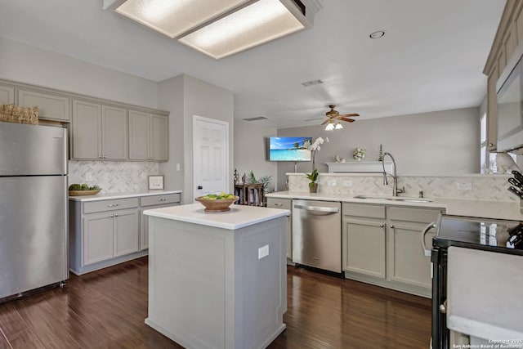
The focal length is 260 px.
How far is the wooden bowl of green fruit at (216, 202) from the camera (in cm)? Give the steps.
Opposite edges: (196, 201), (238, 197)
Physical span: about 31.2 cm
Span in pixels = sqrt((238 - 196)^2 + (201 - 197)^2) = 42 px
Distance = focal length * physical span / span in pixels = 260 * 31.2 / 42 = 193.1 cm
